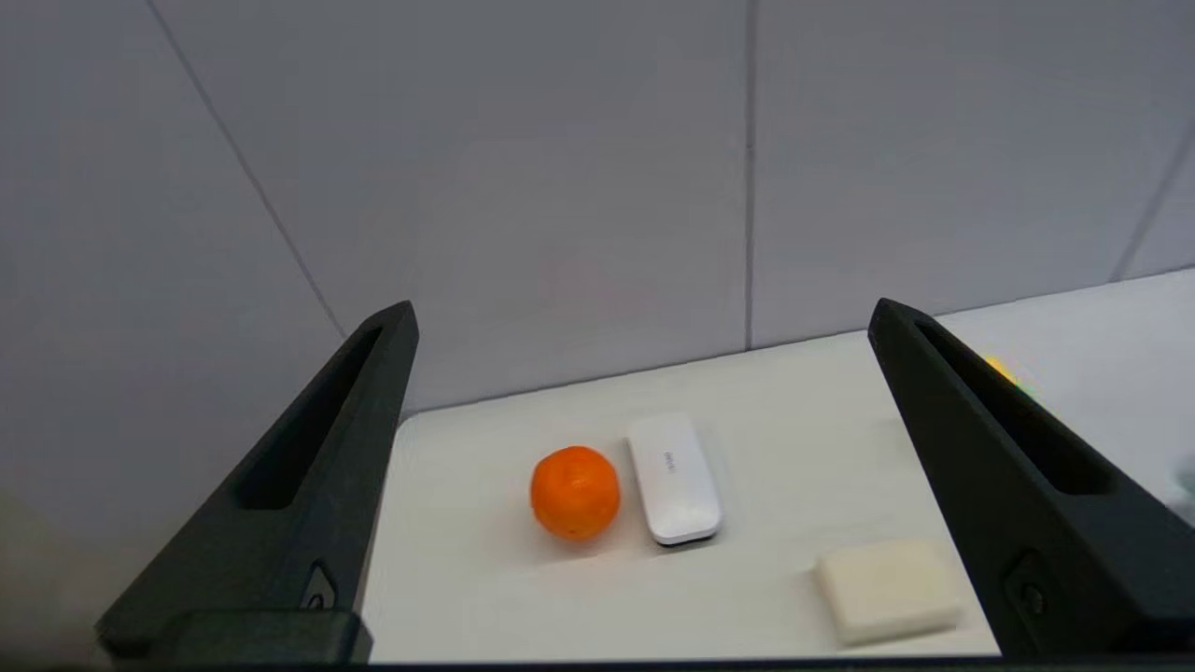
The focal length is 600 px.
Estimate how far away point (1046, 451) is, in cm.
8.3
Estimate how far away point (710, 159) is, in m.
0.508
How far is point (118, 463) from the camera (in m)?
0.672
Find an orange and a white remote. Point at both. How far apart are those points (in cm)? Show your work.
Orange: at (574, 479), depth ≈ 48.8 cm
White remote: at (678, 491), depth ≈ 51.0 cm
Offset across the image ≈ 8.8 cm
Depth offset = 51.0 − 48.8 = 2.2 cm
Distance = √(offset across the image² + depth offset²) = √(8.8² + 2.2²) = 9.1 cm
